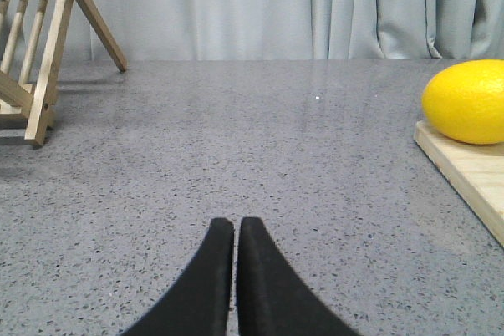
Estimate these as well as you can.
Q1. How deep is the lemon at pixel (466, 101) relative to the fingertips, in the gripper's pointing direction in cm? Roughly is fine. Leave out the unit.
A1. 19

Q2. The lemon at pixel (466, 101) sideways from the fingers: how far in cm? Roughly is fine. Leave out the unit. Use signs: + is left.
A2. -17

